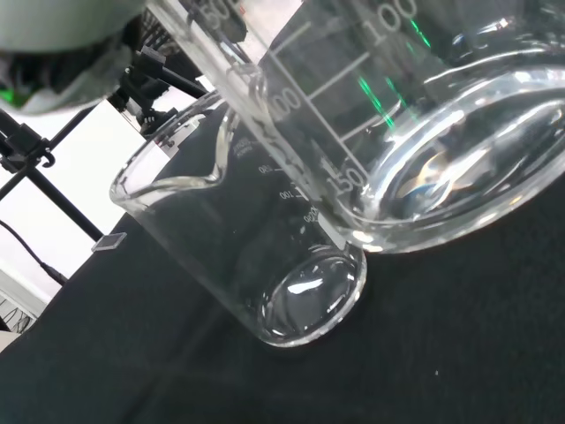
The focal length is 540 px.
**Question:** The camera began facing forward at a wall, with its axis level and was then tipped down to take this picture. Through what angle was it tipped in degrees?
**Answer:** 27 degrees

